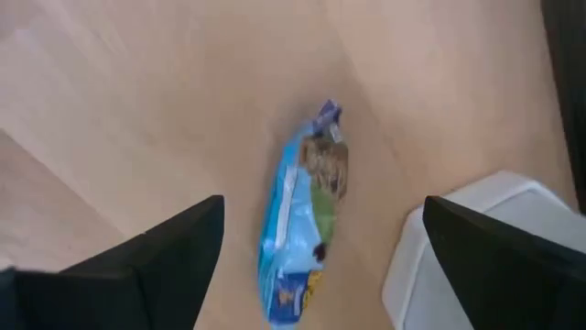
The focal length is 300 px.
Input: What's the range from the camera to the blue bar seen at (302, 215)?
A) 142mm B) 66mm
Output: A
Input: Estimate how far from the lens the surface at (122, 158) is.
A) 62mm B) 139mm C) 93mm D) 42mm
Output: B
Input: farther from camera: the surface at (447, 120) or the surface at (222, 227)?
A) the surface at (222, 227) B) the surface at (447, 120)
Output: B
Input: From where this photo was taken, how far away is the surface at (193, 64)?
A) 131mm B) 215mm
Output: A
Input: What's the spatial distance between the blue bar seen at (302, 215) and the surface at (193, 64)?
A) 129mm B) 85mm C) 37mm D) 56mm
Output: B
